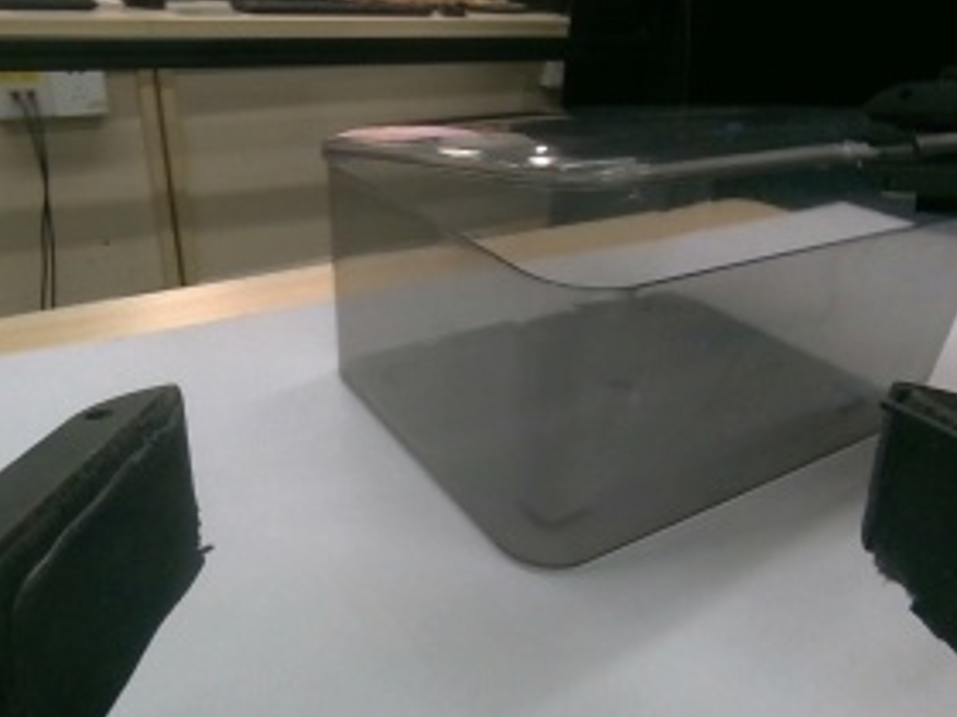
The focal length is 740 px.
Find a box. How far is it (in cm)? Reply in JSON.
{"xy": [644, 291], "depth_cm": 19.4}
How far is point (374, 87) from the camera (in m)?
1.54
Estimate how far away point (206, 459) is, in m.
0.28
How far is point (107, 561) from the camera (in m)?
0.07
